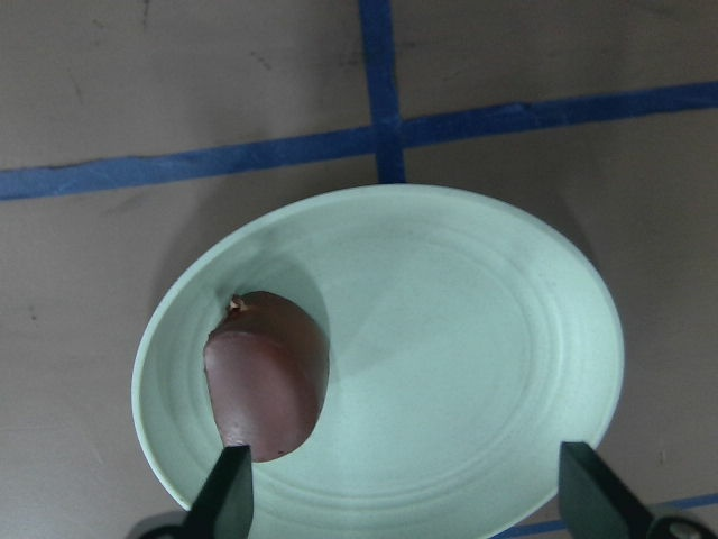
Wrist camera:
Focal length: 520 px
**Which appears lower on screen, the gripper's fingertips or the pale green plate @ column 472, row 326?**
The gripper's fingertips

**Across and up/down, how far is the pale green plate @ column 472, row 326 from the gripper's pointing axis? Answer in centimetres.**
Right by 3.5 centimetres, then up by 2.8 centimetres

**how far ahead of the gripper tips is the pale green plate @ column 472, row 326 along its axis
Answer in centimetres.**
6.4 centimetres

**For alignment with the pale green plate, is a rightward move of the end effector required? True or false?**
True

